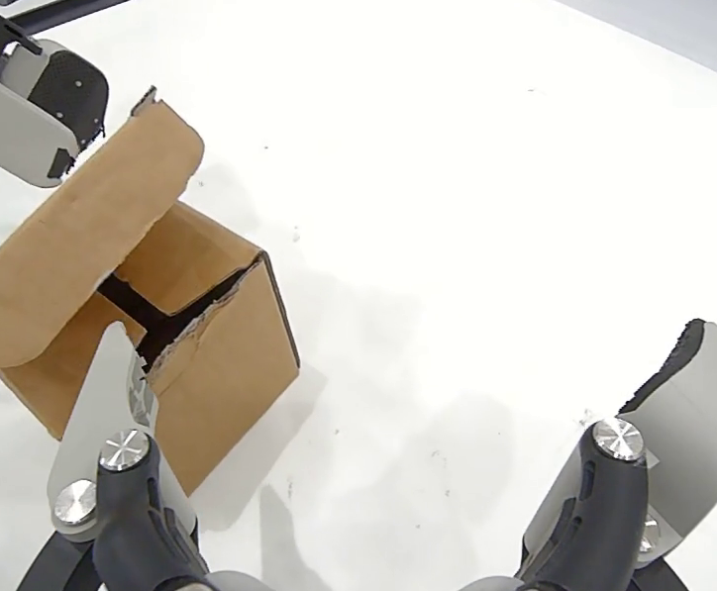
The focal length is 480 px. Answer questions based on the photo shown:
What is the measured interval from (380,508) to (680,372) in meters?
0.143

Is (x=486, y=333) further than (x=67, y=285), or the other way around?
(x=486, y=333)

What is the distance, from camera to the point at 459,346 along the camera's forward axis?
22.9 cm

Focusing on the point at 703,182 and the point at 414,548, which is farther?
the point at 703,182

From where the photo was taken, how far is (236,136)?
34.5 centimetres

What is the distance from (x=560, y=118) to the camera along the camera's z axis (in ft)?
1.085

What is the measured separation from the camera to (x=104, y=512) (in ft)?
0.249

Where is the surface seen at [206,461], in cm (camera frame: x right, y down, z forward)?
(-6.5, 6.9, 19.6)

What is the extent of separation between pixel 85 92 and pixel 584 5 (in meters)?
2.131

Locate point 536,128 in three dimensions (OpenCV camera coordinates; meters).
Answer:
(0.118, -0.114, 0.326)

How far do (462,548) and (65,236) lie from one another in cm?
17.1

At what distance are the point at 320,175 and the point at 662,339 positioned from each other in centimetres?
21.9

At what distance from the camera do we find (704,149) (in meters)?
0.302

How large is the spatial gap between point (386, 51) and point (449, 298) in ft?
0.849

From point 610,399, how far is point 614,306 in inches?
2.09

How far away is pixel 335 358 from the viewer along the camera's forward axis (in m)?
0.231

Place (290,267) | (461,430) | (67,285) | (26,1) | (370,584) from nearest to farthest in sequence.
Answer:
(67,285), (370,584), (461,430), (290,267), (26,1)

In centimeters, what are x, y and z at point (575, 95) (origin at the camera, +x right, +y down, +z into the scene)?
(15.6, -14.7, 34.5)

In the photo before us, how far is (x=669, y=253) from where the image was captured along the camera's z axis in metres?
0.254

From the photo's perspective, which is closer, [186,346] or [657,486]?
[657,486]

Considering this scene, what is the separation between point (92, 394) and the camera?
10.1 centimetres

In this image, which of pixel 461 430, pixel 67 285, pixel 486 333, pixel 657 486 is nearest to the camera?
pixel 657 486

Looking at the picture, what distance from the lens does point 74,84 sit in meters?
0.241
